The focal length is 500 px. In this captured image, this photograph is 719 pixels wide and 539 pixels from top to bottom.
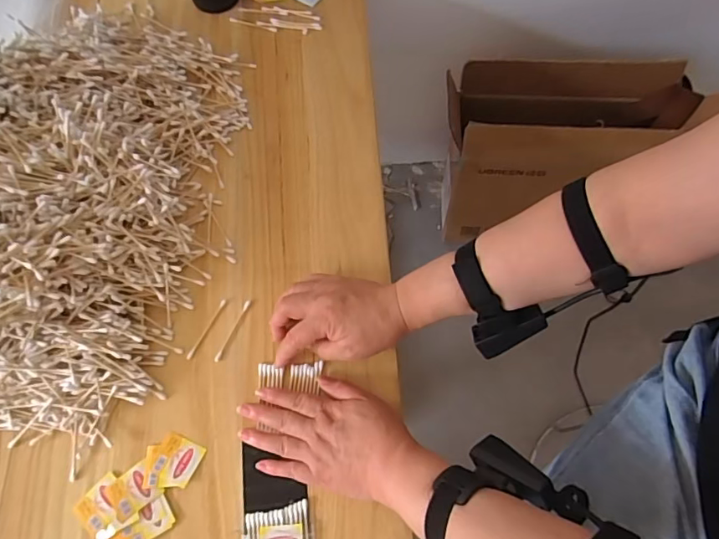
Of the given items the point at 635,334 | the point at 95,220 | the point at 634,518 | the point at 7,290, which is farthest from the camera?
the point at 635,334

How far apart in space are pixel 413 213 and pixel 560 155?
40.3 centimetres

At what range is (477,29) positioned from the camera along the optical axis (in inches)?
33.94

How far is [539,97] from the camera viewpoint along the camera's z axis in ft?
2.86

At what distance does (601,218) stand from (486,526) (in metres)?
0.24

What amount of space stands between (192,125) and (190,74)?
0.281ft

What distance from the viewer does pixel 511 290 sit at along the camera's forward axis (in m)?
0.44

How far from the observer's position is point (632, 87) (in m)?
0.85

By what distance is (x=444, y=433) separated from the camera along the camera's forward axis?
0.97m

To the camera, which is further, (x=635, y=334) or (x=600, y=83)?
(x=635, y=334)

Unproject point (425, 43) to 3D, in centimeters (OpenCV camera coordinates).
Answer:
(11.9, -40.4, 88.8)

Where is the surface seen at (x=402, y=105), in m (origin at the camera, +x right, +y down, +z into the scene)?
(0.089, -0.341, 1.031)

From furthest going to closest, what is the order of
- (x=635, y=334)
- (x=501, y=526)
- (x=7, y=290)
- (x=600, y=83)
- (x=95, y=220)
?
(x=635, y=334), (x=600, y=83), (x=95, y=220), (x=7, y=290), (x=501, y=526)

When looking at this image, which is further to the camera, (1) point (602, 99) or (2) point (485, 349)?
(1) point (602, 99)

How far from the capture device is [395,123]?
1.08 m

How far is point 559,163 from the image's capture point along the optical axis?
2.685 feet

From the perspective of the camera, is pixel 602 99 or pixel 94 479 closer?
pixel 94 479

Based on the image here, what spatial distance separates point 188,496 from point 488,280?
34.6cm

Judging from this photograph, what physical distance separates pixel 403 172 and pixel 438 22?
1.303 ft

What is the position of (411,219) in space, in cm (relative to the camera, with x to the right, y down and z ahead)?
(12.0, -11.5, 114.2)

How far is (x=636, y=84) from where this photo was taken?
0.84 meters

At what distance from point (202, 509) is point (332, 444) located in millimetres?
141

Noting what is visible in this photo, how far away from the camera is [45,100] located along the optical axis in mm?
567
